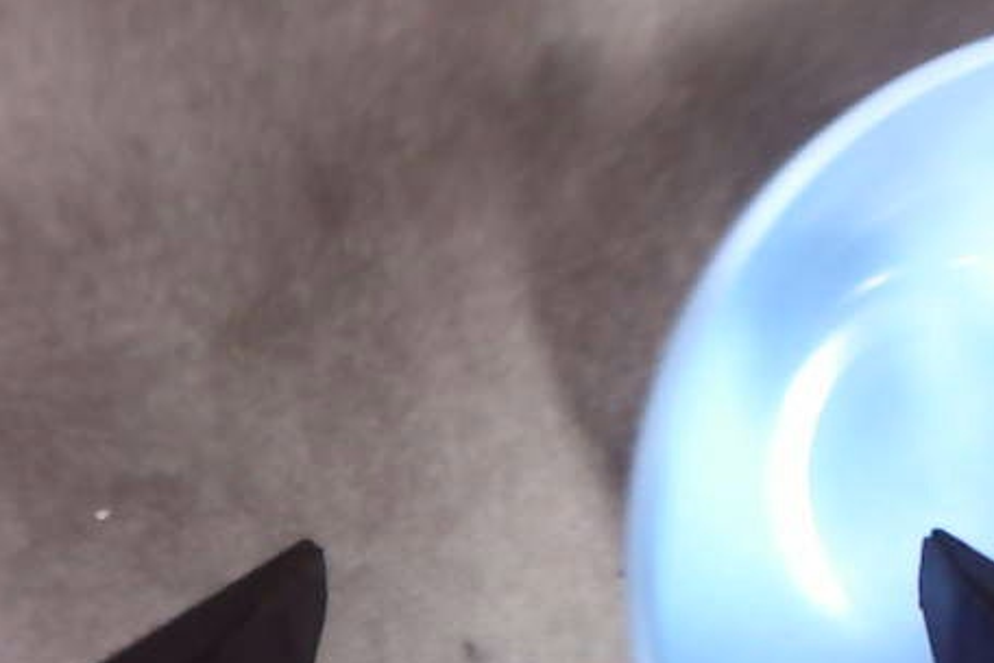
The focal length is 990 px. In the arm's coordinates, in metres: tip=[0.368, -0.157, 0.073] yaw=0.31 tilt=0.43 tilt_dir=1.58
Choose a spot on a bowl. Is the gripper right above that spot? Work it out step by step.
Bowl: at (982, 435)
Spot straight below the gripper: (634, 564)
Error right in the picture ≈ 0.065 m
Error up in the picture ≈ 0.013 m
Picture right, in the arm's axes = (cos(yaw), sin(yaw)) = (cos(0.31), sin(0.31)) = (0.952, 0.305)
Picture up, in the arm's axes = (-sin(yaw), cos(yaw)) = (-0.305, 0.952)
Move = error right · picture right + error up · picture up = 0.065 · (0.952, 0.305) + 0.013 · (-0.305, 0.952) = (0.058, 0.032) m
Goal = tip + move = (0.368, -0.157) + (0.058, 0.032) = (0.426, -0.125) m
Distance to move = √(0.058² + 0.032²) = 0.066 m
Lined up (within 0.02 m)? 0.066 ≥ 0.02, so no
